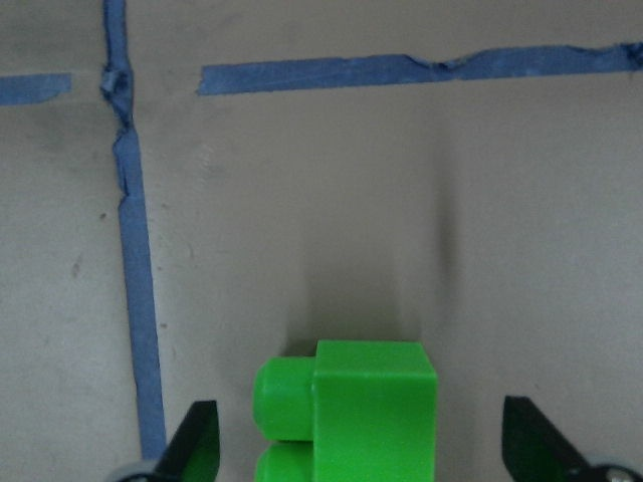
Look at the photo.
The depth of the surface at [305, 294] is 17.2 centimeters.
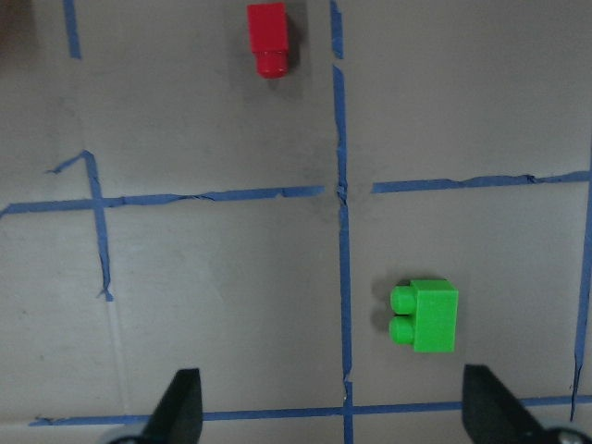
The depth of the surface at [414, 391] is 45.7 centimeters.
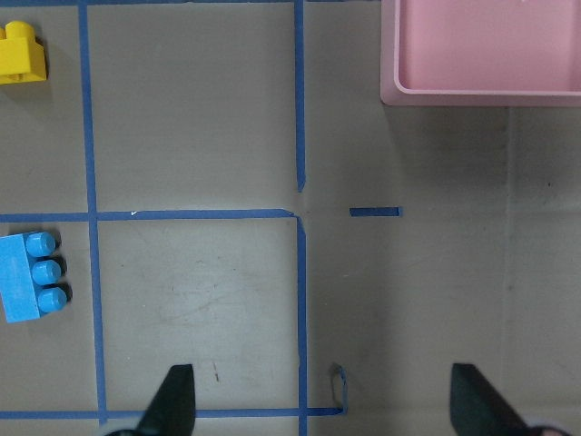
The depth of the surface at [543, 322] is 49.6 centimeters.
